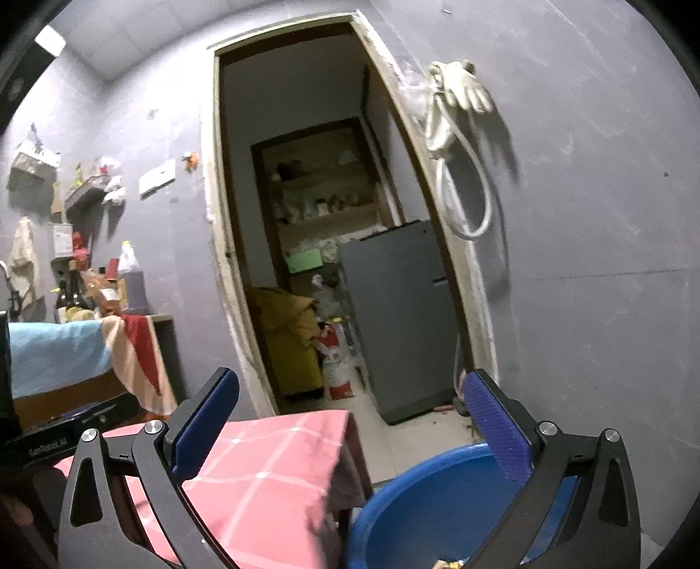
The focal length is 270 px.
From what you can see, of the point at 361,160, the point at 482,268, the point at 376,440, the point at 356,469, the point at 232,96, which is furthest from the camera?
the point at 361,160

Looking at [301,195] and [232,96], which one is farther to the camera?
[301,195]

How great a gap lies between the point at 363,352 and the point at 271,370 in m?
0.450

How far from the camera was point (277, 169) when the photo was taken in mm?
2018

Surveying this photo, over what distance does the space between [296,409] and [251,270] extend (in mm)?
1055

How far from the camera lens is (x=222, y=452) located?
0.960ft

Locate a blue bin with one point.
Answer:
(429, 504)

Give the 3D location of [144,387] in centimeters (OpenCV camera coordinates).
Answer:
(-51.4, 24.2, 50.4)

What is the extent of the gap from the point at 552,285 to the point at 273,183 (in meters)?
2.040

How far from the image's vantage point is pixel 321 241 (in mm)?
2013

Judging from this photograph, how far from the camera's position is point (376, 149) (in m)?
1.865

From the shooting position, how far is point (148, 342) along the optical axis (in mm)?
567

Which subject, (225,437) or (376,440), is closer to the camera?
(225,437)

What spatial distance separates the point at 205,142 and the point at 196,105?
222 mm

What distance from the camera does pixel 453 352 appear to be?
1.113 metres

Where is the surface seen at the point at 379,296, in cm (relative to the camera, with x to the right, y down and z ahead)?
(13.2, 1.9, 110.4)

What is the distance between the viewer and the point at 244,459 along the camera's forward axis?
0.261 metres

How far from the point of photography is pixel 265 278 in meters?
1.938
